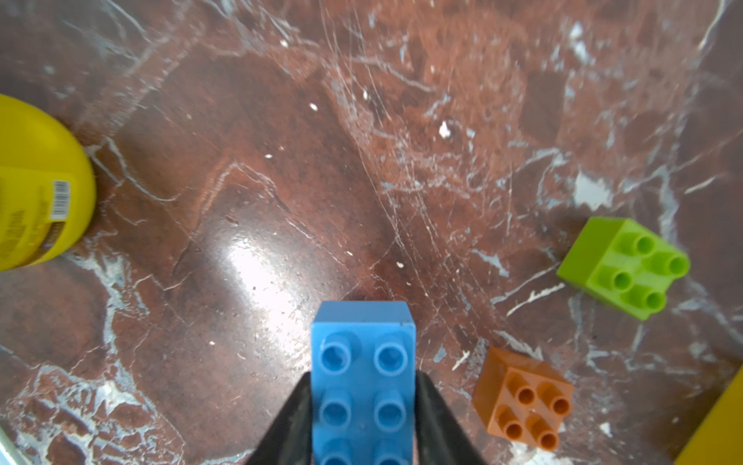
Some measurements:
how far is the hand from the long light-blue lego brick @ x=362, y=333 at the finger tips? 2.5 centimeters
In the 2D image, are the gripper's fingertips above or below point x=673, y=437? Above
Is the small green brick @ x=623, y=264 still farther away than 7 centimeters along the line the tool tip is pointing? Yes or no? No
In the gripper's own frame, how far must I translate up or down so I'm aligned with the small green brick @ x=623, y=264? 2.7 centimeters up
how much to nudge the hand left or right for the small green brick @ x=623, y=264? 11.2 centimeters to the right
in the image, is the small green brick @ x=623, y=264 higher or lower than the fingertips Higher
